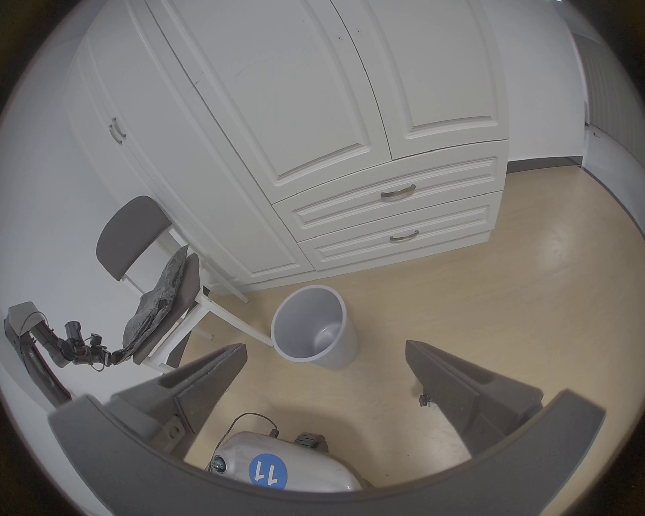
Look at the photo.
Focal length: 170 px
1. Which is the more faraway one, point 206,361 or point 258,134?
point 258,134
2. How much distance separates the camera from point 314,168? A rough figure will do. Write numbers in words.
eighteen inches
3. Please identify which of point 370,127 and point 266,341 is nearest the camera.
point 370,127
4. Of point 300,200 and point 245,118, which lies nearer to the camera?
point 245,118
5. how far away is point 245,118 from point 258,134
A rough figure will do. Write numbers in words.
two inches
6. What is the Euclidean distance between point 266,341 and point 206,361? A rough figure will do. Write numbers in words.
twenty-eight inches
